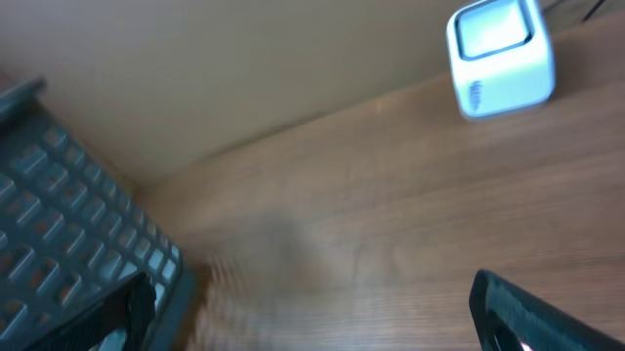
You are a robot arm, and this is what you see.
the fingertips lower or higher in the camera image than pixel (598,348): higher
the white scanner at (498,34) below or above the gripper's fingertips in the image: above
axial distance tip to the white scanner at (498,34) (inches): 12.4
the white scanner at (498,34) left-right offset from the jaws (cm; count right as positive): 20.8
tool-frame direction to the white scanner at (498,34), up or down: up
